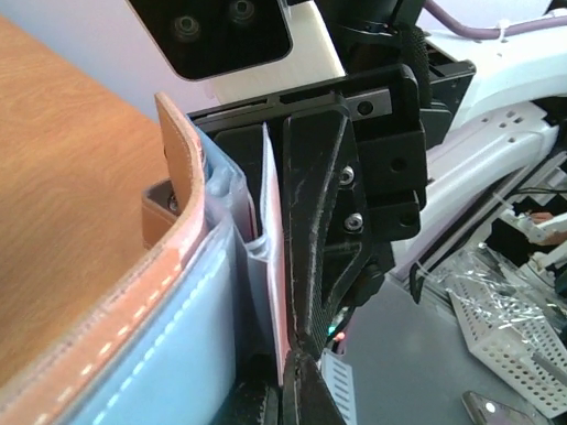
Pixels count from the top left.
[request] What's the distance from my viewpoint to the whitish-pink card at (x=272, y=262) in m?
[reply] about 0.090 m
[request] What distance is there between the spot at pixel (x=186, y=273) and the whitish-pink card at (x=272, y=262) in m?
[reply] about 0.023 m
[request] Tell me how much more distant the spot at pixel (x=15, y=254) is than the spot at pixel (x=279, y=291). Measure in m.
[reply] about 0.231 m
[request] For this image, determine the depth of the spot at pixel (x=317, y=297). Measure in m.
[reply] about 0.118 m
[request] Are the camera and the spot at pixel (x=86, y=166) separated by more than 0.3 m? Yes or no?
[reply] yes
